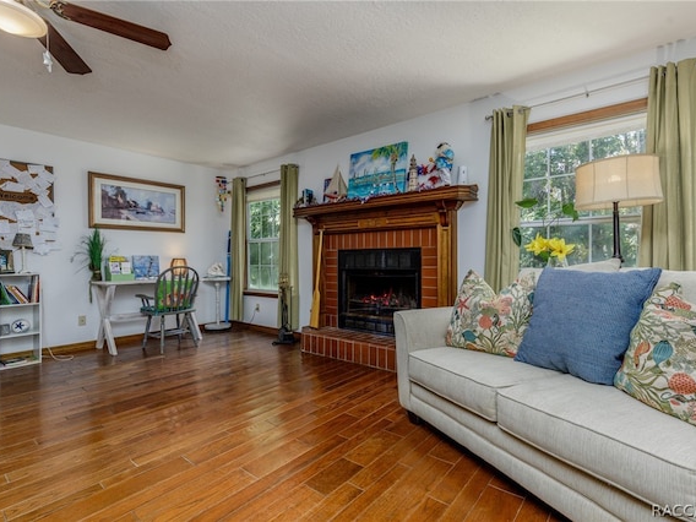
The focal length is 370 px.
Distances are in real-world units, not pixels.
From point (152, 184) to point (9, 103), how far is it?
170 centimetres

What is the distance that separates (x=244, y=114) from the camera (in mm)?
3528

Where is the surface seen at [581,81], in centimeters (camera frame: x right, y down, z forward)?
(174, -133, 273)

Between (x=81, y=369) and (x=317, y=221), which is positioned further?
(x=317, y=221)

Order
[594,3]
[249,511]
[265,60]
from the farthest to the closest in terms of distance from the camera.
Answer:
[265,60]
[594,3]
[249,511]

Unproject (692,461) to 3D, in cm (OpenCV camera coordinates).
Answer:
(89, 52, 94)

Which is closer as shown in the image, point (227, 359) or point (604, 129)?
point (604, 129)

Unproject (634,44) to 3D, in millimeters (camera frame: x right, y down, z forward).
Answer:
(1860, -1405, 2376)

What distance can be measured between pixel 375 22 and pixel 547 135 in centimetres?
167

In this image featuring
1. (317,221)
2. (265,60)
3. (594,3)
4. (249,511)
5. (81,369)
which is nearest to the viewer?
(249,511)

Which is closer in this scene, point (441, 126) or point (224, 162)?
point (441, 126)

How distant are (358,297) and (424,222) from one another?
1222mm

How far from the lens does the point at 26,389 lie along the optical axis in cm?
293

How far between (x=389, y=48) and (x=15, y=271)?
4109mm

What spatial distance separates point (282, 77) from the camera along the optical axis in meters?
2.81

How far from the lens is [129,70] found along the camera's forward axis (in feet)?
8.80

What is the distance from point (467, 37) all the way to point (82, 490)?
3.08 m

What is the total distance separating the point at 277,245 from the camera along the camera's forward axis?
519 centimetres

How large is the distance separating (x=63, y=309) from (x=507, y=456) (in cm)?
465

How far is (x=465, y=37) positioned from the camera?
2.31 meters

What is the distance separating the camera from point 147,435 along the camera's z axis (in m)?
2.09

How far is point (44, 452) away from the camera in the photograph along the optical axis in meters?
1.92

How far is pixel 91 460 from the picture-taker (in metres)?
1.83
